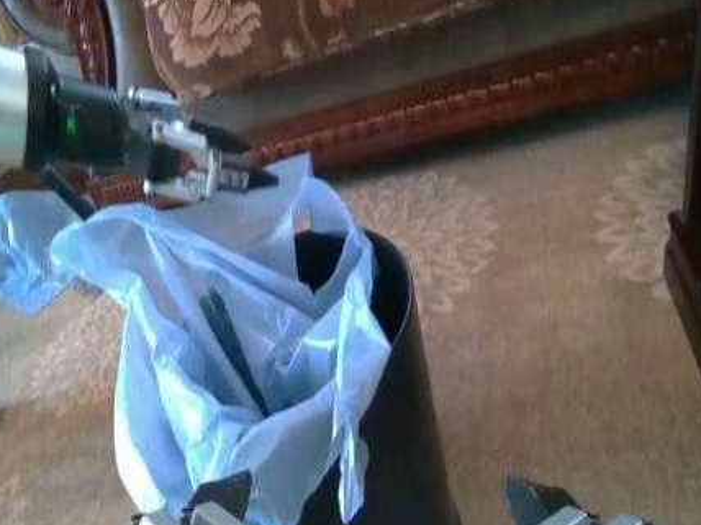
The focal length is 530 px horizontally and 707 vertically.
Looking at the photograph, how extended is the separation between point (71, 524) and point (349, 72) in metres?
0.750

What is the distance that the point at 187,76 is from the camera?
1.021 metres

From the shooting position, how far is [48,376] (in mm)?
1024

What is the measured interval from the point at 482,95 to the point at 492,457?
22.56 inches

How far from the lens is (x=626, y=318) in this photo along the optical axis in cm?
72.1

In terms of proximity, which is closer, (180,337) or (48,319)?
(180,337)

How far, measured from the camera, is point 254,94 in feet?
3.574

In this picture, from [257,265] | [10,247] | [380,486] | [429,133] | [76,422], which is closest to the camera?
[380,486]

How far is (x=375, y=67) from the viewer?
1042 millimetres

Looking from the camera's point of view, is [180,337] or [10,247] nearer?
[180,337]

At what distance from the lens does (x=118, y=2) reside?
1069mm

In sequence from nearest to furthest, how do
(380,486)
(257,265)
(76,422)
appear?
(380,486) < (257,265) < (76,422)

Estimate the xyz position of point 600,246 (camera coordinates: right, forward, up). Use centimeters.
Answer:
(39.0, 83.9, 1.8)

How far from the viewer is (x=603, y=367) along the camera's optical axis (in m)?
0.675

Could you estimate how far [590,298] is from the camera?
0.766 meters

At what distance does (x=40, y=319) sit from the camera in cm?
120.9

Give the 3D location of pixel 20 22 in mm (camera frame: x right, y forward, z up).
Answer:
(-672, 1102, 366)

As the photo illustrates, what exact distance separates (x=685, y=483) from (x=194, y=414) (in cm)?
49.8

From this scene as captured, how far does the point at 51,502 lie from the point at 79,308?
491 mm

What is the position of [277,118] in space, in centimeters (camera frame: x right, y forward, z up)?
(-15.2, 112.4, 22.2)

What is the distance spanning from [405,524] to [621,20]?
32.83 inches

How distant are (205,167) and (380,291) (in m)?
0.172

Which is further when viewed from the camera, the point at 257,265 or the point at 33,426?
the point at 33,426
